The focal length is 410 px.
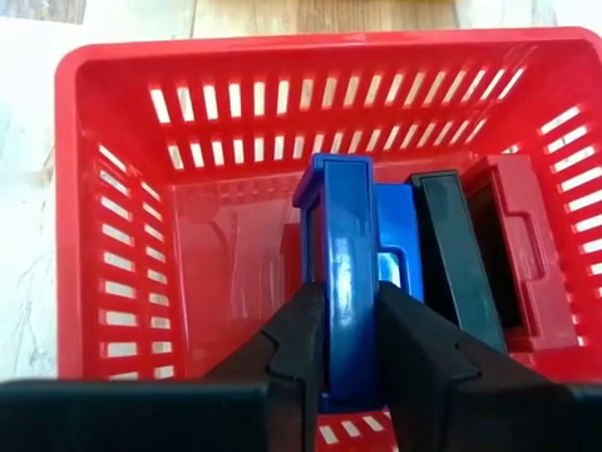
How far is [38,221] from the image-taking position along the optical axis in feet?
0.461

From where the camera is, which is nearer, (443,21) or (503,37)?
(503,37)

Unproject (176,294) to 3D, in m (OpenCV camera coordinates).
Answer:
(-0.041, 0.023, 0.137)

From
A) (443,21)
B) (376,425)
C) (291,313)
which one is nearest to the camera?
(291,313)

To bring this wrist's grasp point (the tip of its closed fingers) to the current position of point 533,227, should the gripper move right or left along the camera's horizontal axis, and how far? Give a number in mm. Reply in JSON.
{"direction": "right", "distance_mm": 58}

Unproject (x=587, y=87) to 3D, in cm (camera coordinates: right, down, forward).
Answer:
(9.0, -4.3, 12.5)

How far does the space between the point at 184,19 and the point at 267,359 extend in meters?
0.159

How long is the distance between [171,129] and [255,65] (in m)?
0.034

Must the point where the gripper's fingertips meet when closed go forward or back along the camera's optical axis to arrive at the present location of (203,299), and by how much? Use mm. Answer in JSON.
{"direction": "forward", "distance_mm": 30}

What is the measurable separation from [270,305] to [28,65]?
13.0 centimetres

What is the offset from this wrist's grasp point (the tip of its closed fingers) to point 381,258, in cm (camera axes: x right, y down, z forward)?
(0.9, -1.1, 0.3)

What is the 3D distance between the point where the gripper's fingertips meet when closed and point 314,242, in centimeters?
1.9

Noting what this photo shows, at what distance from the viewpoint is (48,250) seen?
0.138m

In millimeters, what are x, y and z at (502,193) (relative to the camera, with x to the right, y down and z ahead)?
(64, -10, 127)

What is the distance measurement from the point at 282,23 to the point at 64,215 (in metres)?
0.132

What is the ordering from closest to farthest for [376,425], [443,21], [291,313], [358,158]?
[291,313], [358,158], [376,425], [443,21]

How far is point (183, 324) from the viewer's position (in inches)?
5.32

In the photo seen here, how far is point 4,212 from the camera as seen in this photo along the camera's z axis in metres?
0.140

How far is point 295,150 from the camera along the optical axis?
0.473 feet

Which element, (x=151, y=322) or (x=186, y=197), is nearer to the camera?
(x=151, y=322)

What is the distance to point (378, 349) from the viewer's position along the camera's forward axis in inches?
3.75

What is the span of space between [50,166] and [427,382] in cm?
14.4

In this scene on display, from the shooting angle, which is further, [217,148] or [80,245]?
[217,148]

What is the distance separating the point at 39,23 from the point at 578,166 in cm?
20.6

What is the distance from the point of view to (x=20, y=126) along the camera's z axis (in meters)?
0.150

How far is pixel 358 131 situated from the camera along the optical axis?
141 millimetres

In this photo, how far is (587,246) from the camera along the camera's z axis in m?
0.128
